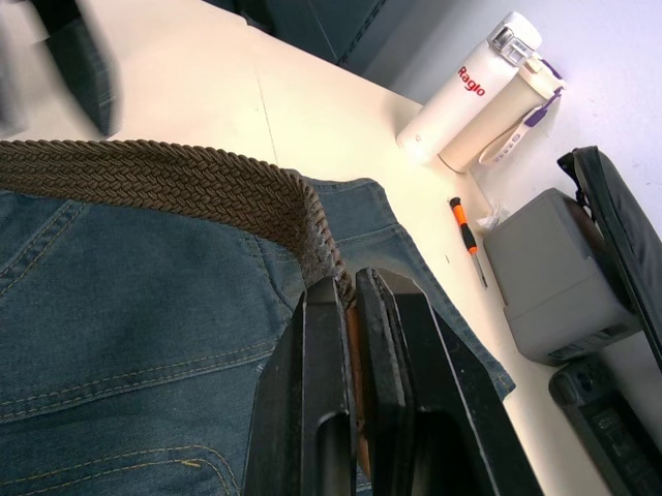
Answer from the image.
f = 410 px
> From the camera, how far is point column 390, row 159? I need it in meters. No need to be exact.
around 0.61 meters
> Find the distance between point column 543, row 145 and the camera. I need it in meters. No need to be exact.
around 0.64 meters
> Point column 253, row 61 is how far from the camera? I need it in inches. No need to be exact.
around 22 inches
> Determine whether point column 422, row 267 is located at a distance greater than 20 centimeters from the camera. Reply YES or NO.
YES
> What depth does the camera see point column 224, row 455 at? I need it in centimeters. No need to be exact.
around 25 centimeters
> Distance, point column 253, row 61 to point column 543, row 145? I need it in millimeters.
around 462 millimeters
